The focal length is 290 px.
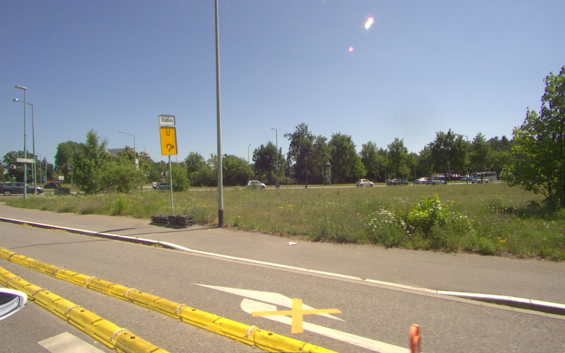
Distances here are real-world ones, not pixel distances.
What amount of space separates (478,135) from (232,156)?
55951 mm

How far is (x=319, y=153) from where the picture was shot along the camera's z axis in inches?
1881

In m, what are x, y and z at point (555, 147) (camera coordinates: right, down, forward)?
(9.61, -1.16, 10.20)

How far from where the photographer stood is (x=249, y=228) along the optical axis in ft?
28.0

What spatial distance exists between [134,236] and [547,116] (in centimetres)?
1374

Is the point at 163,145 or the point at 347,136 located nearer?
the point at 163,145

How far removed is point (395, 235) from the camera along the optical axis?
667 centimetres

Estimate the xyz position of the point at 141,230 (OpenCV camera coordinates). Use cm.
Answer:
(-428, 141, 878)

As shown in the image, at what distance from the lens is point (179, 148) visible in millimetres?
9618

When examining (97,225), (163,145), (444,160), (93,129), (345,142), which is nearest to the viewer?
(163,145)

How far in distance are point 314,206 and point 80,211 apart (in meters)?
11.5

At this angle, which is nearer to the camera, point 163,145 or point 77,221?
point 163,145

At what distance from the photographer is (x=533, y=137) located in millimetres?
11046

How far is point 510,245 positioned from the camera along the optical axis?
224 inches

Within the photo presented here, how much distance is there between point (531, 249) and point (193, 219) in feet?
27.8

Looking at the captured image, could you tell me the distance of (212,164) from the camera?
7369 centimetres

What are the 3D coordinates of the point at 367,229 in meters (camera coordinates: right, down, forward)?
(2.09, 1.13, 7.10)

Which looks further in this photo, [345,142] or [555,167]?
[345,142]

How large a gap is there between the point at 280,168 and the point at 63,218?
6405 centimetres

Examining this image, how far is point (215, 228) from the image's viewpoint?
347 inches

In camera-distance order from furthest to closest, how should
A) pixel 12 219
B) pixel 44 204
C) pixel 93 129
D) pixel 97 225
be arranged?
pixel 93 129 > pixel 44 204 > pixel 12 219 > pixel 97 225

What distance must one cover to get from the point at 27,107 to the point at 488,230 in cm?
2826

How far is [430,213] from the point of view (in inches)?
259
